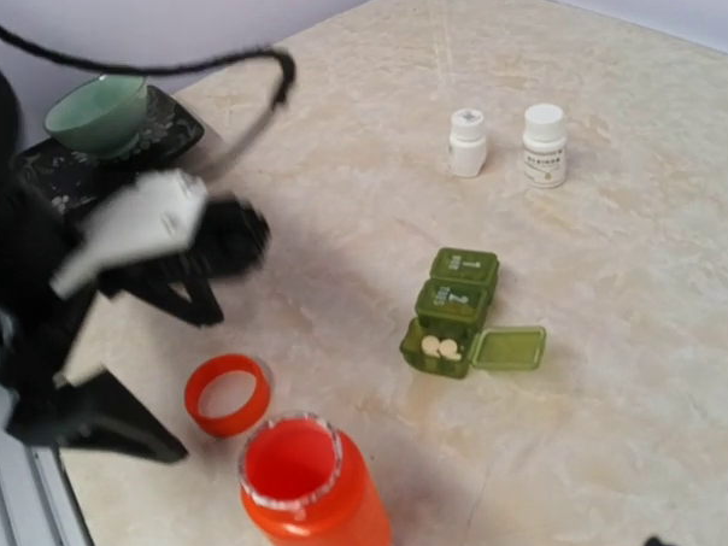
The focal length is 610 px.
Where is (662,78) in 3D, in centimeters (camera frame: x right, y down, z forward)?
(29.2, -18.9, 55.3)

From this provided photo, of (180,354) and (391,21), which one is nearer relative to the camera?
(180,354)

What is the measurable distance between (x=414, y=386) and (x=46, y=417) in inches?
8.08

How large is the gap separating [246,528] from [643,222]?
1.101ft

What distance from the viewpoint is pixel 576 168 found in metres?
0.480

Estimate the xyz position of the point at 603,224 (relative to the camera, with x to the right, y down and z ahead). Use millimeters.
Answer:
(173, -35, 429)

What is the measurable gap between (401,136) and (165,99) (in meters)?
0.291

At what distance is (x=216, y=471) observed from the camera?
34.8 cm

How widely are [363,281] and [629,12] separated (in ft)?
1.688

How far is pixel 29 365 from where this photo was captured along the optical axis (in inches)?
10.11

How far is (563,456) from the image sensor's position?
0.313m

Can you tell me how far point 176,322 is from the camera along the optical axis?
0.442 metres

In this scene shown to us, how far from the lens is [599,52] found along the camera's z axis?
0.609 meters

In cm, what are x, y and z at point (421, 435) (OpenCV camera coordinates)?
(3.2, 9.2, 34.0)

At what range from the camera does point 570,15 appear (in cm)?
68.9

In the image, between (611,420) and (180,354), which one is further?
(180,354)

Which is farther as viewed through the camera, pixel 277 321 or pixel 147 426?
pixel 277 321

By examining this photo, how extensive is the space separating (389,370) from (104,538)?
0.199m

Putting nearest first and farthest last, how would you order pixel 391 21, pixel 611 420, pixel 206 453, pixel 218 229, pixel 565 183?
pixel 218 229 → pixel 611 420 → pixel 206 453 → pixel 565 183 → pixel 391 21

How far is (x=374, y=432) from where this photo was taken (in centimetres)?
34.8

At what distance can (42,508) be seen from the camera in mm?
345

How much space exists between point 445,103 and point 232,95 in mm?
259

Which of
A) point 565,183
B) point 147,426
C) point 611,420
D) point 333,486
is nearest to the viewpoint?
point 333,486
